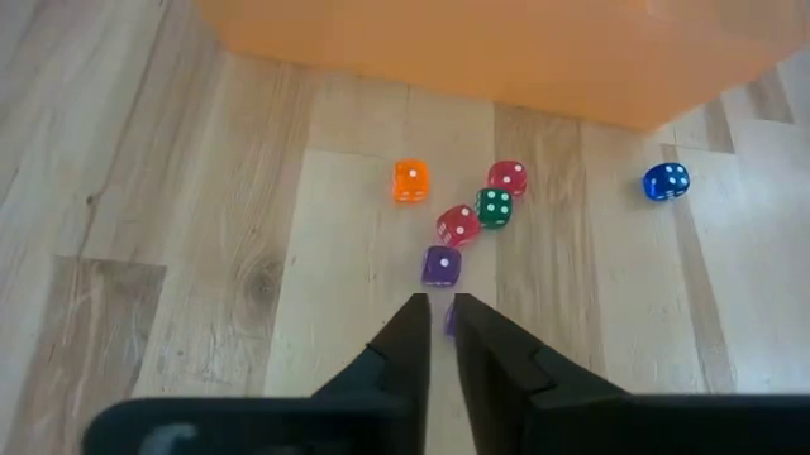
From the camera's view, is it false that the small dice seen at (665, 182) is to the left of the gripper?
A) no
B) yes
B)
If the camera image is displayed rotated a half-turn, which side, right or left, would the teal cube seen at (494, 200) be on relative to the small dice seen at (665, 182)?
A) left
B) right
B)
